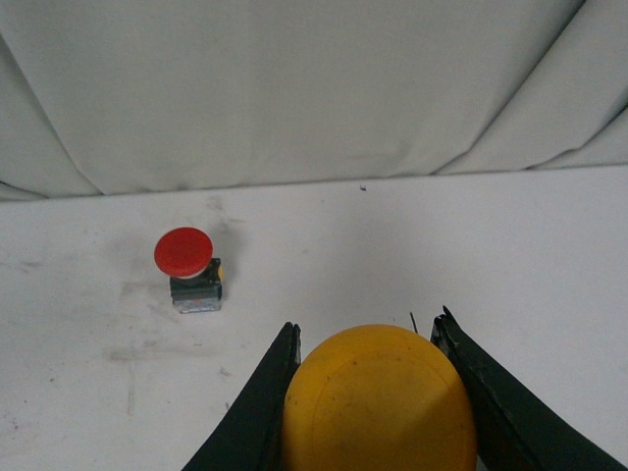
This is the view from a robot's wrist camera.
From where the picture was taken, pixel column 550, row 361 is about 0.329 m away.
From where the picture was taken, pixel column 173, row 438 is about 0.276 m away.
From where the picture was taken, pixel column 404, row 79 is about 0.278 m away.
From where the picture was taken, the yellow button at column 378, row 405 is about 0.068 m away.
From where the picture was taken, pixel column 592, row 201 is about 0.426 m away.
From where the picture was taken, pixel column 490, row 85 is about 0.303 m away.
